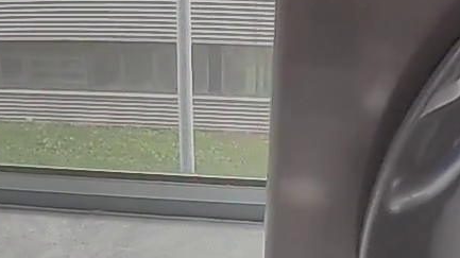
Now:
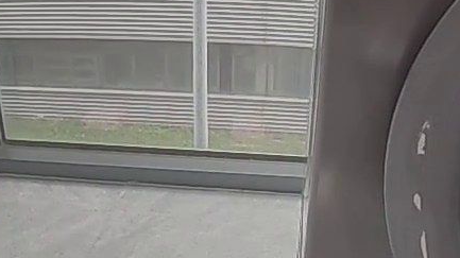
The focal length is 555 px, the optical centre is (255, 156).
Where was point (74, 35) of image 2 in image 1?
[33, 51]
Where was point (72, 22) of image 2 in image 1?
[30, 38]
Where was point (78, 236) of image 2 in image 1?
out of view
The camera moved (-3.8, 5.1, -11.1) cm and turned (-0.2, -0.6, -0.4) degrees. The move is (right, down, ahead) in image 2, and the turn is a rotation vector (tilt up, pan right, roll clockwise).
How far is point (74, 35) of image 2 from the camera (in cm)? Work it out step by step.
Same point in image 1: (33, 51)
Lens distortion: too large to triangulate
Depth by eye ≈ 121.8 cm
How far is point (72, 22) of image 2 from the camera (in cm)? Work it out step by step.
Same point in image 1: (30, 38)
Lens distortion: too large to triangulate
Depth by eye ≈ 120.6 cm
